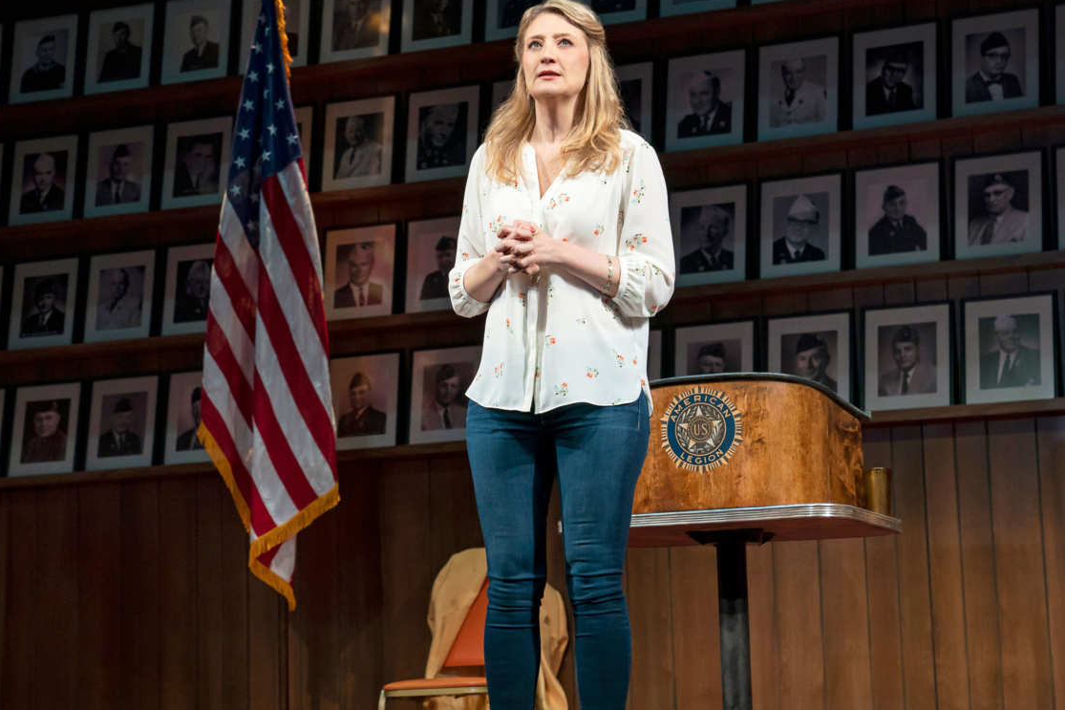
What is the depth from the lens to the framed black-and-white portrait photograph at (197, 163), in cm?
1213.3
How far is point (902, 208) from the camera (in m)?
10.406
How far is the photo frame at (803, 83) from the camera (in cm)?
1073.4
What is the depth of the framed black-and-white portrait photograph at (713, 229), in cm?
1082.0
